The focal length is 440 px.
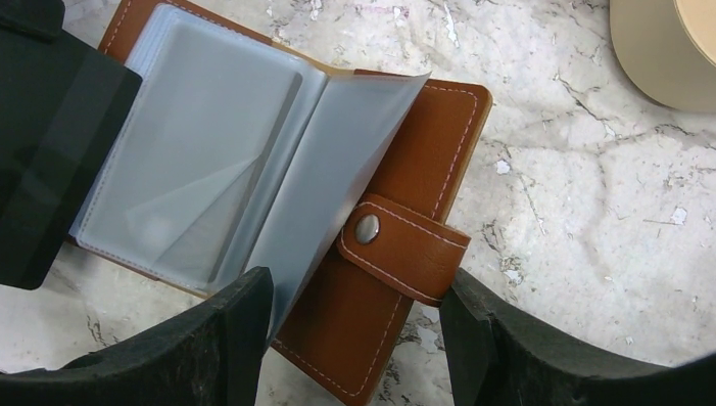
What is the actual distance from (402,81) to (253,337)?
86 millimetres

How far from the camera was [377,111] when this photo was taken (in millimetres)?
132

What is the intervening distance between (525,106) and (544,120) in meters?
0.01

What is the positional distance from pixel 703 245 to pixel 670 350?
0.05m

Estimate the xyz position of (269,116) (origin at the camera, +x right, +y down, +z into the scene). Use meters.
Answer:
(-0.033, -0.032, 0.168)

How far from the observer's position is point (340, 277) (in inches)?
5.41

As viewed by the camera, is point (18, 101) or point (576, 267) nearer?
point (18, 101)

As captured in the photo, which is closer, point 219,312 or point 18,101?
point 219,312

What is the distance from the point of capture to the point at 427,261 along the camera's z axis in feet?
0.38

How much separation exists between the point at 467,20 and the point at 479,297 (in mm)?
126

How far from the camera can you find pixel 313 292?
0.465 ft

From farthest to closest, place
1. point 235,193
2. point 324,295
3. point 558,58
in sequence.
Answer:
1. point 558,58
2. point 235,193
3. point 324,295

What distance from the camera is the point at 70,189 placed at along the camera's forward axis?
0.16 meters

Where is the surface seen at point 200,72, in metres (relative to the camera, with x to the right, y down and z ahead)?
(-0.059, -0.049, 0.170)

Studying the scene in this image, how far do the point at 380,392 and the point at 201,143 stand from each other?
0.12 m

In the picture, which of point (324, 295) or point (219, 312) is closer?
point (219, 312)

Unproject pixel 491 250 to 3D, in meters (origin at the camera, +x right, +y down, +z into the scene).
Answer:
(0.056, 0.020, 0.182)

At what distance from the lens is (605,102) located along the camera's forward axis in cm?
18.7

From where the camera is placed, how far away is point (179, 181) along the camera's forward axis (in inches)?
6.48

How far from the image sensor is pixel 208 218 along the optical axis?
6.48 inches

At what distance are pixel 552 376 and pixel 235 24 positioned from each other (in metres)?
0.17

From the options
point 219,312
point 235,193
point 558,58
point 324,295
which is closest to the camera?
point 219,312

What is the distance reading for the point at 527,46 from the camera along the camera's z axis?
0.612 ft
